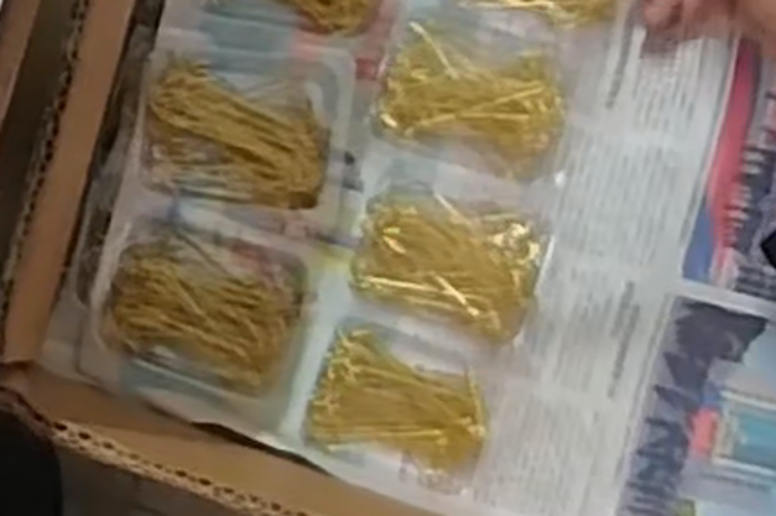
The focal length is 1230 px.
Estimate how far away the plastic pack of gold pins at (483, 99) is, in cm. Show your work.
Endpoints: (381, 76), (565, 121)
True size ≈ 7.7 cm
Apparent size = √((565 - 381)² + (121 - 76)²) = 189 px
Depth = focal length · true size / apparent size = 1230 · 7.7 / 189 = 50.1 cm
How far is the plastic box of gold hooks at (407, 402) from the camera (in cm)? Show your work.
Endpoints: (315, 381), (486, 440)
True size ≈ 7.5 cm
Apparent size = √((486 - 315)² + (440 - 381)²) = 181 px
Depth = focal length · true size / apparent size = 1230 · 7.5 / 181 = 51.0 cm
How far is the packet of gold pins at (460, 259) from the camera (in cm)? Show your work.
Endpoints: (360, 228), (535, 290)
True size ≈ 7.5 cm
Apparent size = √((535 - 360)² + (290 - 228)²) = 186 px
Depth = focal length · true size / apparent size = 1230 · 7.5 / 186 = 49.6 cm
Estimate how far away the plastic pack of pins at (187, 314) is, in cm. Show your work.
Endpoints: (95, 285), (302, 336)
True size ≈ 8.8 cm
Apparent size = √((302 - 95)² + (336 - 285)²) = 213 px
Depth = focal length · true size / apparent size = 1230 · 8.8 / 213 = 50.8 cm
